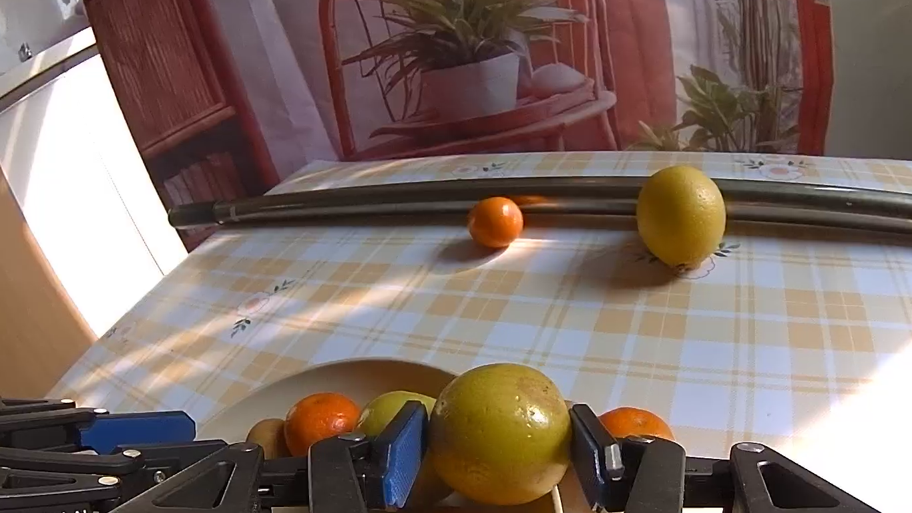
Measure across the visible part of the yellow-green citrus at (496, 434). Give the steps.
Actual span ≈ 4.0 cm
Opposite edges: (495, 364), (498, 505)
Apparent span = √((498 - 495)² + (505 - 364)²) = 141 px
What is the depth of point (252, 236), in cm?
47.7
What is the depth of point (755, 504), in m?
0.065
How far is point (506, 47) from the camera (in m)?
0.645
